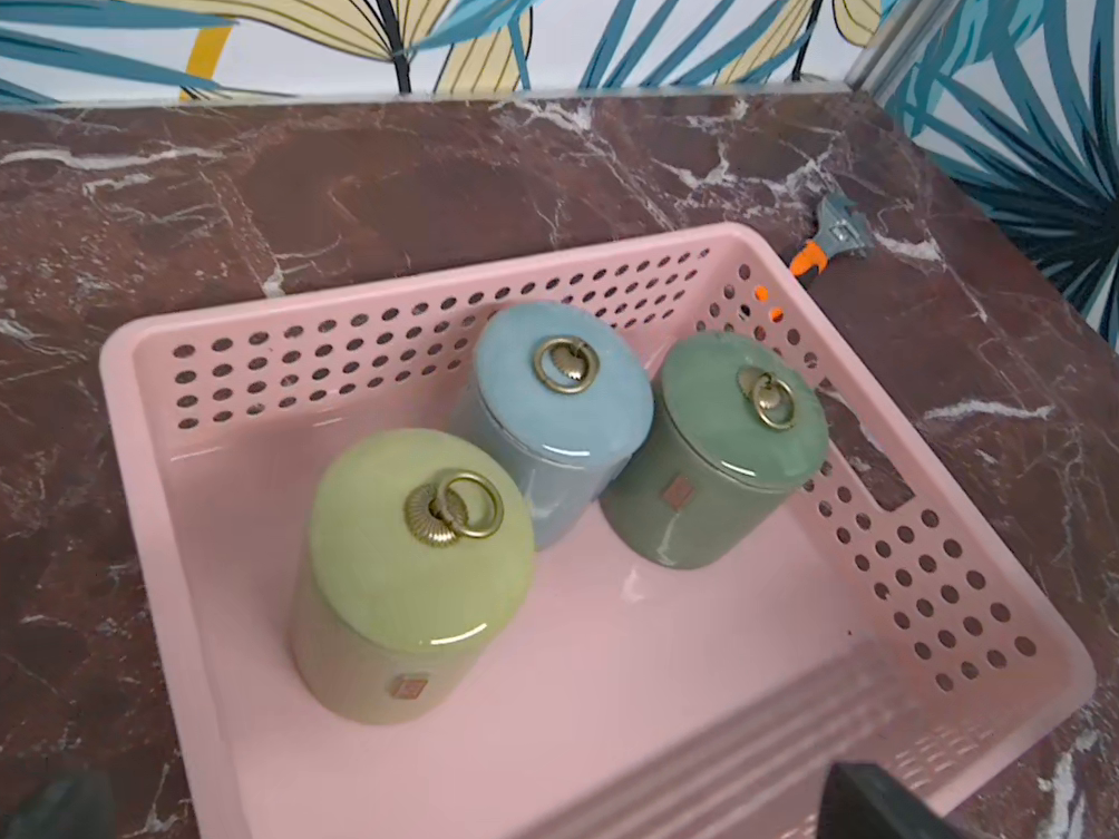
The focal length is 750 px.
Query: Can I get the width of the dark green tea canister at (736, 442) in mm?
Result: ~68 mm
Query: Give me a length estimate for the dark green tea canister at (736, 442). Report lengths in mm.
Result: ~109 mm
